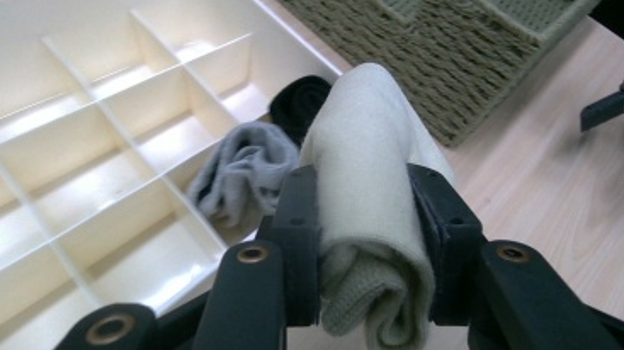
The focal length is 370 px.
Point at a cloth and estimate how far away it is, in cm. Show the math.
Pixel: (235, 186)
Endpoints: (217, 218), (280, 132)
Size in the image = sqrt((280 - 217)^2 + (218 - 132)^2) = 107 px
True size: about 5.8 cm
Distance = focal length * true size / size in the image = 370 * 5.8 / 107 = 20.1 cm
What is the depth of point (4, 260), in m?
0.203
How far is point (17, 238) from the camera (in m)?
0.210
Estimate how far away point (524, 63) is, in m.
0.240
